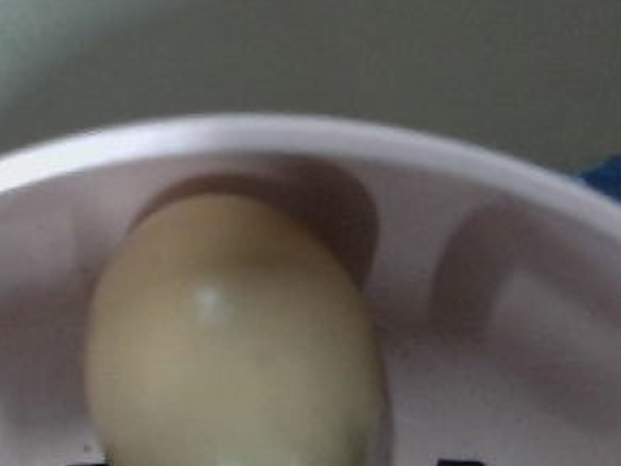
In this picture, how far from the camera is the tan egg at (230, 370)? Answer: It's about 0.141 meters away.
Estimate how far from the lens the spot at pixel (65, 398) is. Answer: Roughly 0.168 meters.
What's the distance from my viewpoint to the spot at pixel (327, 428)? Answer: Somewhere near 0.145 meters.
